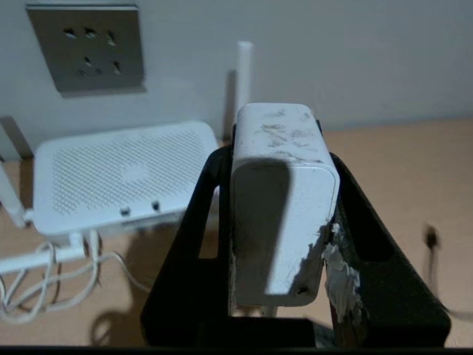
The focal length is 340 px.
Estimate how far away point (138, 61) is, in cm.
34.0
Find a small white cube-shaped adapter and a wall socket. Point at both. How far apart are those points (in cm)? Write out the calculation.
Small white cube-shaped adapter: pixel (284, 175), depth ≈ 9.0 cm
Wall socket: pixel (89, 35), depth ≈ 30.2 cm
Offset in the image plane ≈ 19.5 cm
Depth offset = 30.2 - 9.0 = 21.2 cm
Distance = sqrt(offset in the image plane^2 + depth offset^2) = sqrt(19.5^2 + 21.2^2) = 28.8 cm
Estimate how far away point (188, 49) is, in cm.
35.1
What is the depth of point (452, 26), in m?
0.431
